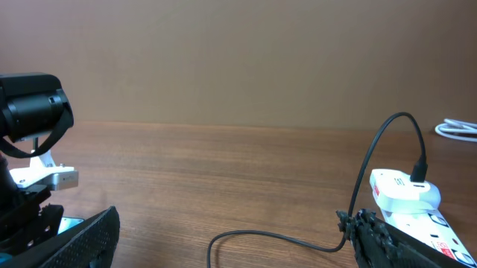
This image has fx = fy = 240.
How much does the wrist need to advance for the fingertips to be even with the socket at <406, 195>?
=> 166 mm
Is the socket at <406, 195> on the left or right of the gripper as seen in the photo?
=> right
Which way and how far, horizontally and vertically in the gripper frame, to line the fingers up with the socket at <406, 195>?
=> right 208 mm and down 121 mm
